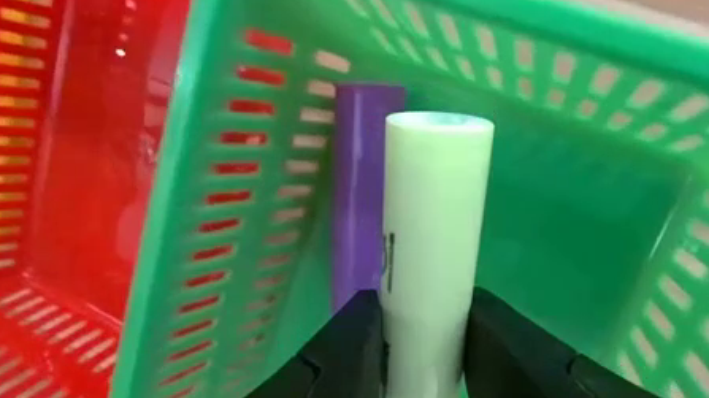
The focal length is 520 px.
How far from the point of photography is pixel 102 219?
0.616 ft

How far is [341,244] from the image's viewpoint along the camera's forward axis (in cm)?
13.3

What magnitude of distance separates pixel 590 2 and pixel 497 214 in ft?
0.182

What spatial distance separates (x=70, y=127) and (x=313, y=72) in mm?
111

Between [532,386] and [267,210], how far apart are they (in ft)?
0.273

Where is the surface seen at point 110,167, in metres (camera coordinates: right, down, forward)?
(-0.085, -0.011, 0.183)

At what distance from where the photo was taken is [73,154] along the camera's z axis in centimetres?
18.8

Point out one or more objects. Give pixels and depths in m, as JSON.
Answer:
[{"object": "purple marker", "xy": [365, 187], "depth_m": 0.128}, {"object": "red basket", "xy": [2, 157], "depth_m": 0.182}, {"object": "pale green marker", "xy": [425, 278], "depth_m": 0.086}]

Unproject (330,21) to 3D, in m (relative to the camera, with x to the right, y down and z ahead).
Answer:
(-0.005, -0.038, 0.112)

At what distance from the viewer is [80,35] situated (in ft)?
0.588

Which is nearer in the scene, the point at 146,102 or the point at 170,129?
the point at 170,129

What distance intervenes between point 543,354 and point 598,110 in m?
0.055

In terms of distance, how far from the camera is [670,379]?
95 mm

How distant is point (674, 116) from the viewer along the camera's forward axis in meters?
0.085

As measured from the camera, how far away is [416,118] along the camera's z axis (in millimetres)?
83

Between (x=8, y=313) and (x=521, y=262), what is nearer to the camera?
(x=521, y=262)

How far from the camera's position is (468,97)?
12.9 centimetres

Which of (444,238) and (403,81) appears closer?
(444,238)
